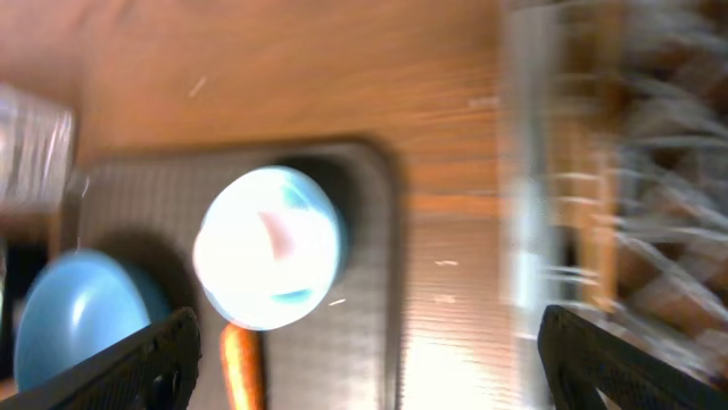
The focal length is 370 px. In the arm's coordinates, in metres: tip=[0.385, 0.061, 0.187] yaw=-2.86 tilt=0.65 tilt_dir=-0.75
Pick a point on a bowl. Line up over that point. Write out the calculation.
Bowl: at (97, 301)
Going straight down, the gripper lands at: (457, 277)
Error right in the image ~ -0.385 m
Error up in the image ~ -0.038 m
Image right, in the arm's axes = (cos(yaw), sin(yaw)) = (cos(-2.86), sin(-2.86)) = (-0.961, -0.278)
Image up, in the arm's axes = (-sin(yaw), cos(yaw)) = (0.278, -0.961)
Move = error right * image right + error up * image up = -0.385 * (-0.961, -0.278) + (-0.038) * (0.278, -0.961) = (0.359, 0.144) m
New position = tip + move = (0.385, 0.061) + (0.359, 0.144) = (0.744, 0.205) m
Length of the move = sqrt(0.359**2 + 0.144**2) = 0.387 m
Lined up before the move (within 0.02 m)? 0.387 >= 0.02, so no
